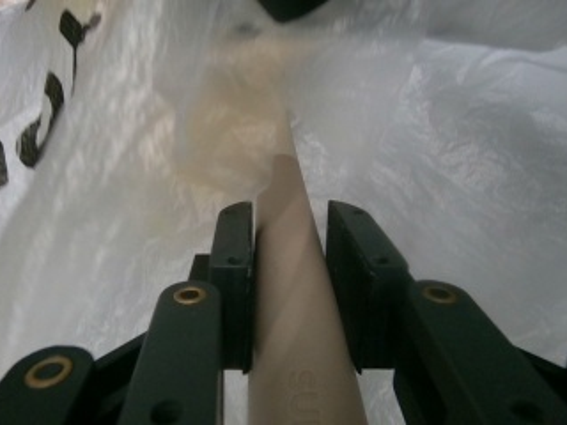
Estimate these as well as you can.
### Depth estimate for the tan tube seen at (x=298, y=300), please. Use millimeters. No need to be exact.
76 millimetres

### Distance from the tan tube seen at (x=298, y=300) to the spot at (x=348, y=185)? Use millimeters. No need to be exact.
122 millimetres

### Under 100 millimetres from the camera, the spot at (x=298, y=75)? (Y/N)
N

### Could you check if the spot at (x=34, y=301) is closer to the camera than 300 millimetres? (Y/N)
Y

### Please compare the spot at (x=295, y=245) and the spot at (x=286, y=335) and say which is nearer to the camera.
the spot at (x=286, y=335)

